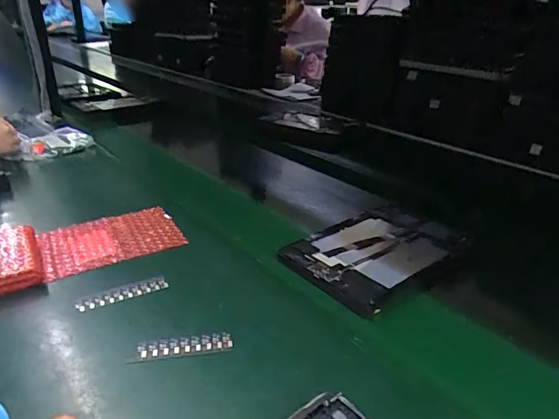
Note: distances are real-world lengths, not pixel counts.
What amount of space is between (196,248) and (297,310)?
0.566 ft

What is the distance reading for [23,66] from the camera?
3.393ft

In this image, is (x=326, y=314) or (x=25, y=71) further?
(x=25, y=71)

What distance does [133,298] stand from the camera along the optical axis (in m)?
0.483

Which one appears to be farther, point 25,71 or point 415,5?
point 415,5

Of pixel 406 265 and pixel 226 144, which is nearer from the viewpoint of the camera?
pixel 406 265

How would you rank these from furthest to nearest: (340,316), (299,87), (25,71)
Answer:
(299,87), (25,71), (340,316)

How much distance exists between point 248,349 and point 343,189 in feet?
1.434

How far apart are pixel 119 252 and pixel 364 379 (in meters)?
0.342

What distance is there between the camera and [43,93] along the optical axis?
1.066 meters

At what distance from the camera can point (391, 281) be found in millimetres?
498

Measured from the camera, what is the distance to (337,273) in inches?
20.02

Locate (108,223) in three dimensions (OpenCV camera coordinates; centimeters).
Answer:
(-24.8, 2.1, 61.9)

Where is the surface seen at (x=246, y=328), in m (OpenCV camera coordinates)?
(-0.034, 0.122, 0.443)

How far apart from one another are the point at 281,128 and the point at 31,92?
2.095ft

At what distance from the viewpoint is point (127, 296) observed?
1.588 feet

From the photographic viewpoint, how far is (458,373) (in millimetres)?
392

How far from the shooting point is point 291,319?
45.7 centimetres

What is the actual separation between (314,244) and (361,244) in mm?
62

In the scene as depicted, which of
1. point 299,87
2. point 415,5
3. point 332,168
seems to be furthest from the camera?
point 299,87

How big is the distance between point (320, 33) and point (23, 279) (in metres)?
2.116

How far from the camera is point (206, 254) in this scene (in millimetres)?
558

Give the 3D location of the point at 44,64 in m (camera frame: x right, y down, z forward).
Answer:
(-0.554, -0.343, 1.006)
